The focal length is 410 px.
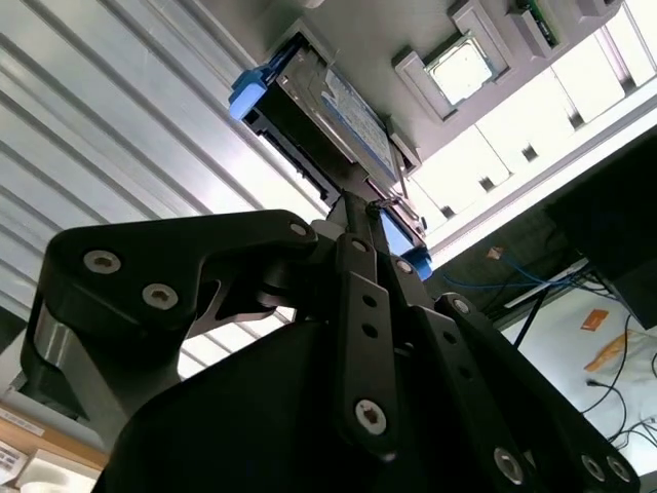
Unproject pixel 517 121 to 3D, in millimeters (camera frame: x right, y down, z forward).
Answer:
(148, -95, 313)

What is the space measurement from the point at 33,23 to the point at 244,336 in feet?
1.067

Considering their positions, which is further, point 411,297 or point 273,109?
point 273,109

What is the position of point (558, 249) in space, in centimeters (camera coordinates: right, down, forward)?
(75.9, 1.6, 132.1)

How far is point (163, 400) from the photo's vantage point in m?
0.060

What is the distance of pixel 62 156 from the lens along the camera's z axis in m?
0.340

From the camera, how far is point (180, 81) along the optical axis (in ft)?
1.003

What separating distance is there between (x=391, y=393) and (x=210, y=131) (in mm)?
299

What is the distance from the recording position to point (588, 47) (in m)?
0.284

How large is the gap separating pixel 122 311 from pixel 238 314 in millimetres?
42

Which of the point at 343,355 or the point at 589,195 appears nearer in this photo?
the point at 343,355

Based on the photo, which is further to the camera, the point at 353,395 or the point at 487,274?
the point at 487,274

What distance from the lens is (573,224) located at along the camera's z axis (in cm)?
115.8

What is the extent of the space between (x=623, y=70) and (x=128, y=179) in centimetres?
39.7

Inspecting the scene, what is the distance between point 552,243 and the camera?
1313mm

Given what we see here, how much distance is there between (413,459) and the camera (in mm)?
67

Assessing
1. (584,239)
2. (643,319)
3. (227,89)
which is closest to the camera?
(227,89)

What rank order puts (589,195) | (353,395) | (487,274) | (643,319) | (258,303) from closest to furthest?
1. (353,395)
2. (258,303)
3. (643,319)
4. (589,195)
5. (487,274)

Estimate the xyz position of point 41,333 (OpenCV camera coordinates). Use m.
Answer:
(-0.055, 0.017, 0.077)

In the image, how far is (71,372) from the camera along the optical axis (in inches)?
2.95

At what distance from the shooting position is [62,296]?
0.069 m

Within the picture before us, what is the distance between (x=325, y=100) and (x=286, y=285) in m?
0.120

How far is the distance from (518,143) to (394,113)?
0.345 ft
